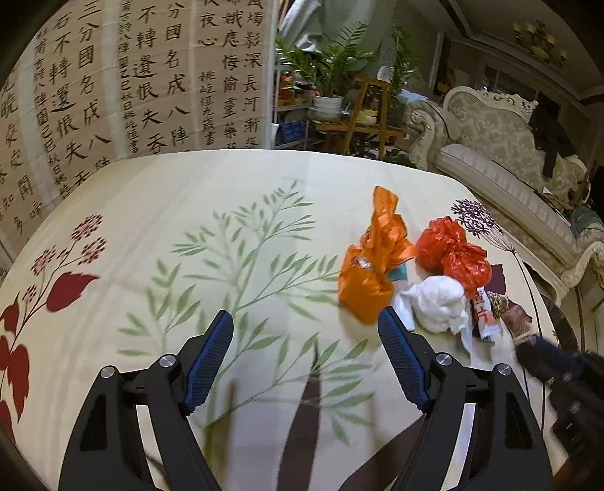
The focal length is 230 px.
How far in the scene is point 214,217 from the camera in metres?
0.226

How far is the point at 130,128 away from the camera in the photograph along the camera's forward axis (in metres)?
0.516

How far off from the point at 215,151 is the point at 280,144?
1.040 meters

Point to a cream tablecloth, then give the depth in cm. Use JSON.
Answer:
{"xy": [189, 212], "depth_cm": 23.1}

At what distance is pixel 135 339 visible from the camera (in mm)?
125

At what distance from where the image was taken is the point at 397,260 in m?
0.163

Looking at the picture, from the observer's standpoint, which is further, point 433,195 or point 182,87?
point 182,87

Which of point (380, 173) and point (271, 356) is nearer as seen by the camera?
point (271, 356)

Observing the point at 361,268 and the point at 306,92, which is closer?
the point at 361,268

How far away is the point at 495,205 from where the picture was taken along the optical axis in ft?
3.580

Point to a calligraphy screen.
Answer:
[113,83]

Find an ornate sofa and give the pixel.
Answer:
(502,151)

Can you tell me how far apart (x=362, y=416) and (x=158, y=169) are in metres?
0.411

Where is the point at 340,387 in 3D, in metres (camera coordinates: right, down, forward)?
(0.022, 0.081, 0.124)

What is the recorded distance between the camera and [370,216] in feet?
0.818

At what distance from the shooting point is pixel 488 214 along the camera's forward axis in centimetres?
29.5

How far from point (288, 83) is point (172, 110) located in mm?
976

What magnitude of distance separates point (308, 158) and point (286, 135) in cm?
107.9

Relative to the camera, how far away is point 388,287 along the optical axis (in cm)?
15.0

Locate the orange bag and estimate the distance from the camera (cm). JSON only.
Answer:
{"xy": [372, 272], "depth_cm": 14.5}

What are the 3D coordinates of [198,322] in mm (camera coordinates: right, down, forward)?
(-74, 47, 144)
